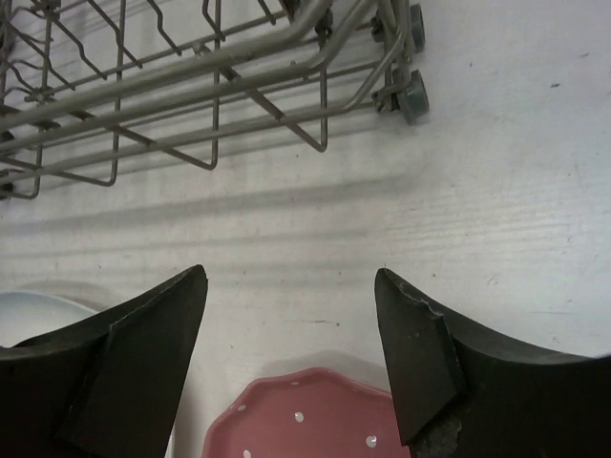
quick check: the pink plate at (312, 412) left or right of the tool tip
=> Right, I think.
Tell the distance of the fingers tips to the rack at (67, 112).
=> I'd put it at 120 millimeters.
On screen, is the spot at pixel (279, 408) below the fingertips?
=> Yes.
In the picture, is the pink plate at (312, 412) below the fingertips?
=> Yes.
